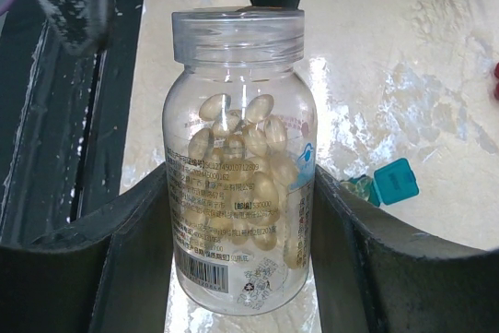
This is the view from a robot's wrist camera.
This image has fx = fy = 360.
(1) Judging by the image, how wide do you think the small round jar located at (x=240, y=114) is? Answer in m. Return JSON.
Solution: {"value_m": 0.045}
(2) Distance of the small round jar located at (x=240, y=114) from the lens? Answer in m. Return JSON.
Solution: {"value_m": 0.098}
